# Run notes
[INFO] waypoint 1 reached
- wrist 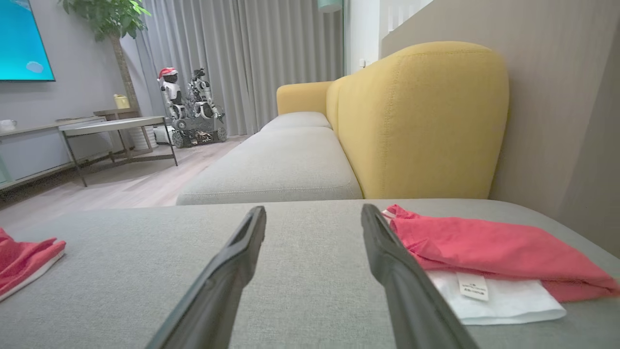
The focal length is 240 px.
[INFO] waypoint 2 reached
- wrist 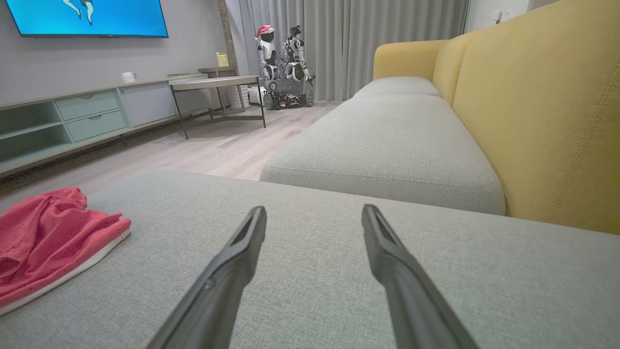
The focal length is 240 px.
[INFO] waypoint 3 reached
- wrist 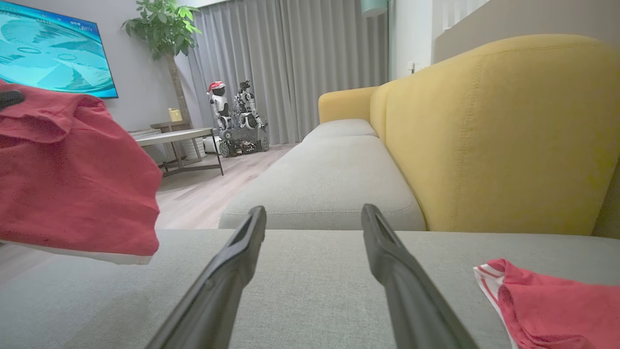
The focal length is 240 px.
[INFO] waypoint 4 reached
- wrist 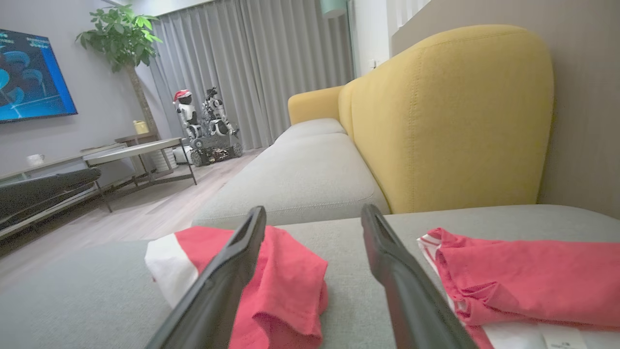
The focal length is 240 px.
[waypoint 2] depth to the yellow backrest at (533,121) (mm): 432
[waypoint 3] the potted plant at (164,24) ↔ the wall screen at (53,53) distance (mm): 1252
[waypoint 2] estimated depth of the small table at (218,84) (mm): 1972
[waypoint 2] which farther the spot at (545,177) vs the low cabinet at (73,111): low cabinet at (73,111)
